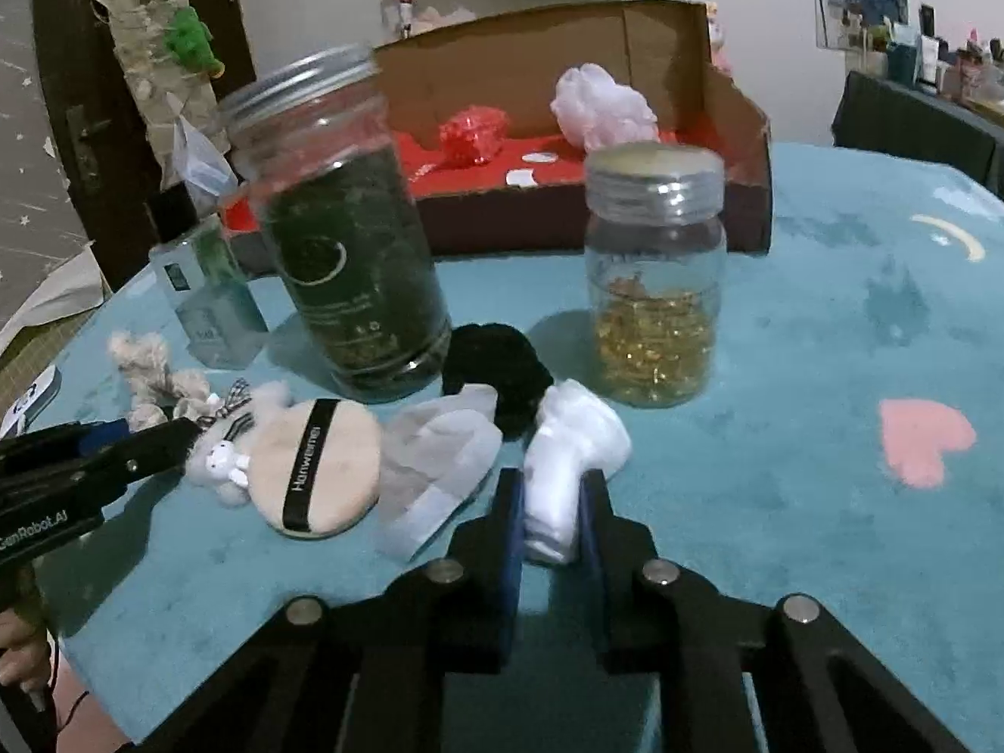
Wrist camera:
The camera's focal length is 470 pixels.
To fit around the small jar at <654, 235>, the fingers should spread 4.1 centimeters.
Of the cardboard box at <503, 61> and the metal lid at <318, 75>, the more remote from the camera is the cardboard box.
